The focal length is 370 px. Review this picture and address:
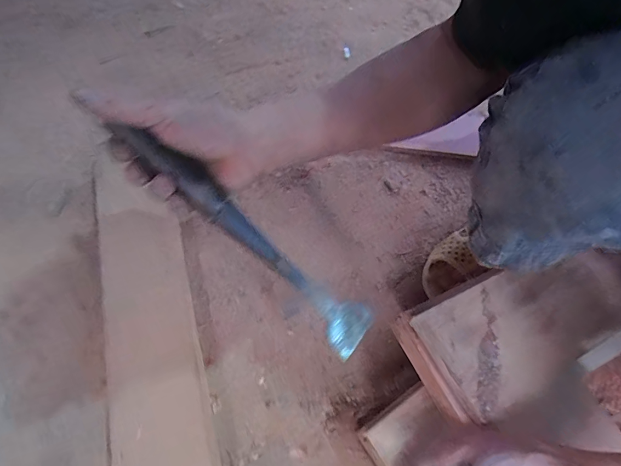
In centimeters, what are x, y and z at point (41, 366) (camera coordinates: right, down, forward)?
(-34.8, 17.3, 47.9)

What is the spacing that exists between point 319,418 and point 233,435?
0.341 feet

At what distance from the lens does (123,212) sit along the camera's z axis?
528 millimetres

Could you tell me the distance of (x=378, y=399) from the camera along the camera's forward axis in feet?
1.51

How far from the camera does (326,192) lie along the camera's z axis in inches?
24.12

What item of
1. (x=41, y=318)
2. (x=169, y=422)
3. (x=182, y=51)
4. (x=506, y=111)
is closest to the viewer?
(x=506, y=111)

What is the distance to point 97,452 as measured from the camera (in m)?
0.43

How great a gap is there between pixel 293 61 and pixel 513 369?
693 mm

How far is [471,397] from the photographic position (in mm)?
334

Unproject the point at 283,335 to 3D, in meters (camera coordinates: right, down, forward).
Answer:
(-0.036, 0.139, 0.502)

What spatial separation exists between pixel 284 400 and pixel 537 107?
413 millimetres

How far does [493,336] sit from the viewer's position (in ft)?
1.21

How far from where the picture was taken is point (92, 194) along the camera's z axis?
581 mm

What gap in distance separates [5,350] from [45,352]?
0.178 feet

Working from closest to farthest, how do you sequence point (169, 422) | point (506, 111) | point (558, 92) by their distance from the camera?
1. point (558, 92)
2. point (506, 111)
3. point (169, 422)

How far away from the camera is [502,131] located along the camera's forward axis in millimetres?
218

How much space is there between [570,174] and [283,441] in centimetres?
40.9

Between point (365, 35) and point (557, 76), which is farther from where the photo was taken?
point (365, 35)

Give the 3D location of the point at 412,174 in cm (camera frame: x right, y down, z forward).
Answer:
(17.6, -10.2, 64.0)

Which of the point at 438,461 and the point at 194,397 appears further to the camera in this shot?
the point at 194,397

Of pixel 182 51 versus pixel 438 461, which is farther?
pixel 182 51

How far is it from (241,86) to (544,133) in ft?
2.13

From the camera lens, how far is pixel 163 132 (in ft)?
0.96
